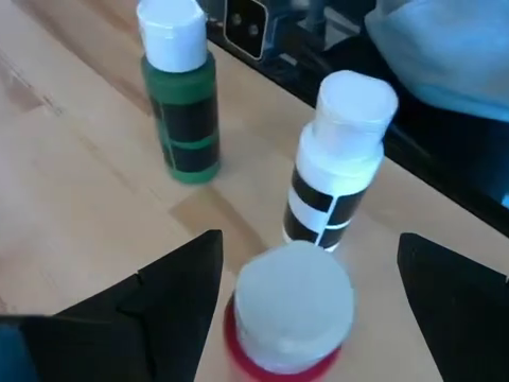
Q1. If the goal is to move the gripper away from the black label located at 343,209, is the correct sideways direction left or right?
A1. left

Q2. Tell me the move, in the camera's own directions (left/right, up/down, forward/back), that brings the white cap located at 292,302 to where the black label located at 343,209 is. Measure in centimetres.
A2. 2.4 cm right, 1.7 cm up and 7.4 cm forward

